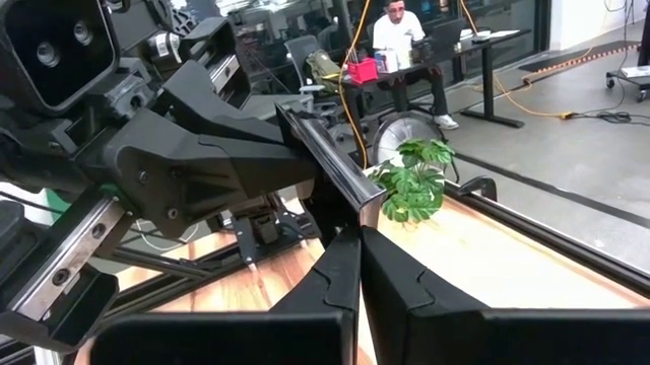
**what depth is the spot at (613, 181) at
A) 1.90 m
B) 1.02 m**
A) 1.90 m

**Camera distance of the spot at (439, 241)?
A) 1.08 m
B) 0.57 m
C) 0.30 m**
B) 0.57 m

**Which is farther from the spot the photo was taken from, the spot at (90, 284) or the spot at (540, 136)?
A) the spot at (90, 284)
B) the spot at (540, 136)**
B) the spot at (540, 136)

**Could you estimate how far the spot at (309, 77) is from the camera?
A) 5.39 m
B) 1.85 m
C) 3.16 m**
C) 3.16 m

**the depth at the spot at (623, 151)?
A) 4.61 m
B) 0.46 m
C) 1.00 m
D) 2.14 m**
D) 2.14 m

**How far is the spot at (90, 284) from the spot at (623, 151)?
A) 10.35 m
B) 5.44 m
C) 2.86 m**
C) 2.86 m

